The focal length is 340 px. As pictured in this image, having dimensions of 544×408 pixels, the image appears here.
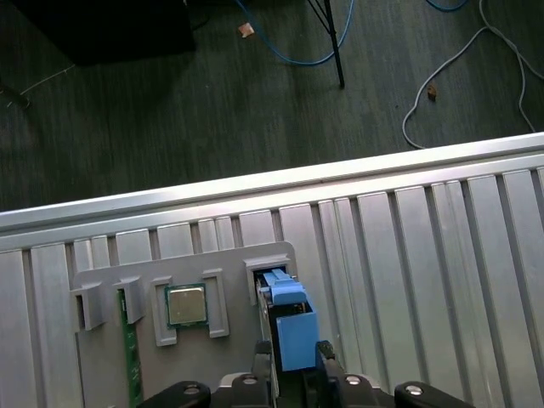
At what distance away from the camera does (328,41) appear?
1.214m

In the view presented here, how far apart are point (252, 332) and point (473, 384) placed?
0.736 ft

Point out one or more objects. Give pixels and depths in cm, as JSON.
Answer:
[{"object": "blue bracket", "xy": [295, 338], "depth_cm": 16.5}, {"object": "small square chip", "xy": [185, 306], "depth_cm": 29.5}, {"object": "worktop", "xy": [425, 254], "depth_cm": 33.5}]

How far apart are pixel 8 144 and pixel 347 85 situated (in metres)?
1.175

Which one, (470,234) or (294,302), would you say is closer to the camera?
(294,302)

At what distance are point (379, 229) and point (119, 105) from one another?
107.8cm

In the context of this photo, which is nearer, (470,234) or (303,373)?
(303,373)

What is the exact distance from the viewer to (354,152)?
1175mm

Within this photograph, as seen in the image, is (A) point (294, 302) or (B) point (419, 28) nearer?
(A) point (294, 302)

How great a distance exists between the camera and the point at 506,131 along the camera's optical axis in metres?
1.226

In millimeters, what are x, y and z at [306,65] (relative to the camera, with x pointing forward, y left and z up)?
(1196, -122, 507)

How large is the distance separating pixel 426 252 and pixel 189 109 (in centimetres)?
99.8

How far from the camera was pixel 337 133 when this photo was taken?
1.178 metres

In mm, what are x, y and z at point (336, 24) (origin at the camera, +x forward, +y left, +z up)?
(1225, -235, 675)

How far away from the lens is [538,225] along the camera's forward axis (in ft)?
1.128

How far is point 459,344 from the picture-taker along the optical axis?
33.0cm

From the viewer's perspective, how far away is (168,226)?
32.1 centimetres

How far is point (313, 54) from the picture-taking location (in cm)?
120.3
